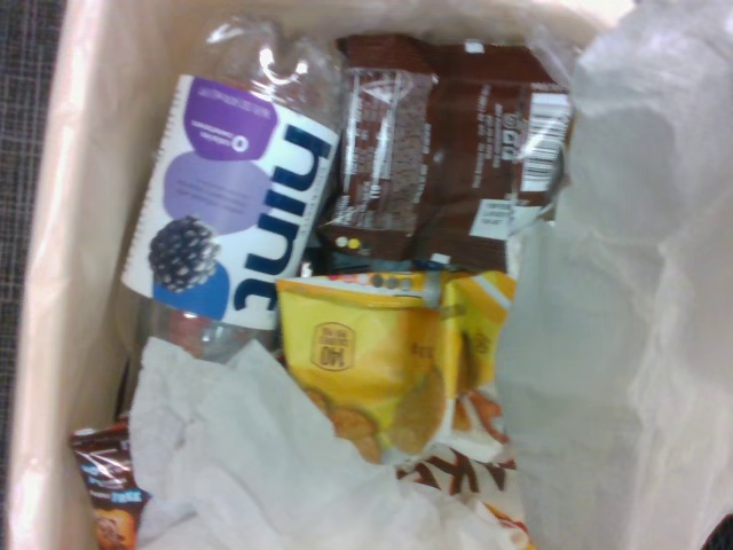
> What's the camera depth reading for the yellow snack bag located at column 368, row 356?
1) 286 millimeters
2) 452 millimeters
1
> How much extra distance from the camera does the brown wrapper located at column 457, row 139 have compared with point column 211, row 375?
1) 89 millimeters
2) 10 millimeters
3) 43 millimeters
4) 20 millimeters
3
> How far apart are point column 356, row 190 and point column 22, row 411 in real space, point to point?
1) 111 millimeters
2) 235 millimeters
3) 161 millimeters
4) 76 millimeters
3
> How far back from the lens is the purple label located at column 230, row 195?
1) 147 millimeters
2) 270 millimeters
3) 80 millimeters
2
> camera to point column 498, row 439 distance pls
1) 1623 millimeters
2) 895 millimeters
3) 272 millimeters
4) 494 millimeters
3
> Does point column 306, row 243 appear deeper in the image than point column 291, row 397?
1) Yes
2) No
1
> From this vantage point, how far off is point column 22, row 411?
1) 238 millimeters
2) 114 millimeters
1
